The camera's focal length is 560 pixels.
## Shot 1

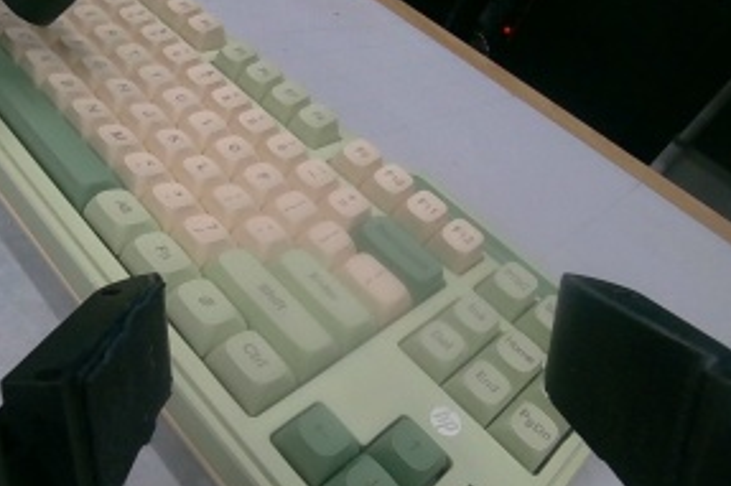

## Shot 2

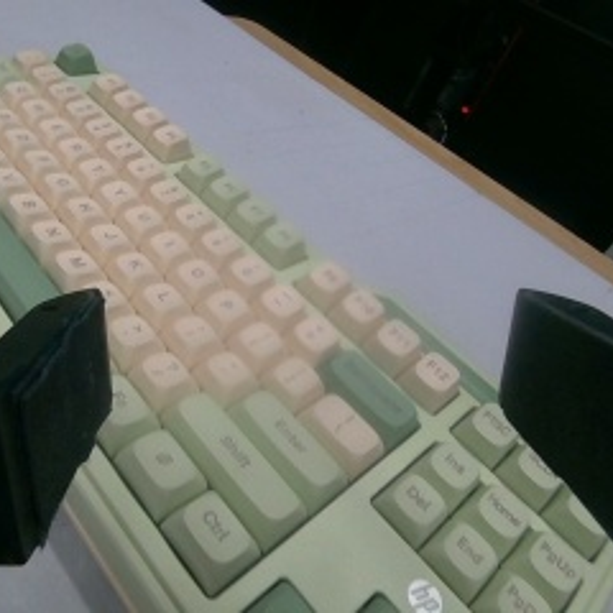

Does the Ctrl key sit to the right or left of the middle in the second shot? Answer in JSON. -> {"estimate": "left"}
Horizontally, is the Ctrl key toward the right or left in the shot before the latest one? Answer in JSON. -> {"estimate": "left"}
